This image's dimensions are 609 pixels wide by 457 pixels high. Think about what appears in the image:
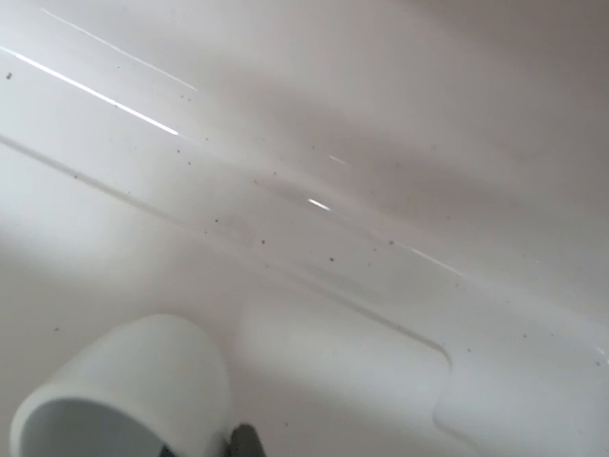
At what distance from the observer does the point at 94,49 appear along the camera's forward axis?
0.348 ft

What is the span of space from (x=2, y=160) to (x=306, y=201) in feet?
0.261

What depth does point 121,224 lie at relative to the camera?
11.4 centimetres

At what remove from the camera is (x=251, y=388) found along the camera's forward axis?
13.2 centimetres

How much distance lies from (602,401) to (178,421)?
123mm

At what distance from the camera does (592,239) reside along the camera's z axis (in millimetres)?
147

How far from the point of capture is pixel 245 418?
0.435ft

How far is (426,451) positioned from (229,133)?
10.2 centimetres

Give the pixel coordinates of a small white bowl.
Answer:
[131, 393]

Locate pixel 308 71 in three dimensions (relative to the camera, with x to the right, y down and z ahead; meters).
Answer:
(0.000, -0.039, 0.120)

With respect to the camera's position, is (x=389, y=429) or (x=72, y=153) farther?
(x=389, y=429)

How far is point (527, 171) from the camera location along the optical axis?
0.455 feet

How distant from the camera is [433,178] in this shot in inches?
5.27

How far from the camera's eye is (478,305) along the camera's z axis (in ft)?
0.455

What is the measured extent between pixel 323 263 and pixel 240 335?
0.097 feet

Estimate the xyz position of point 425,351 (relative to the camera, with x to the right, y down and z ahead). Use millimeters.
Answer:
(31, 31, 140)

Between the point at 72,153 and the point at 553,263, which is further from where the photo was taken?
the point at 553,263
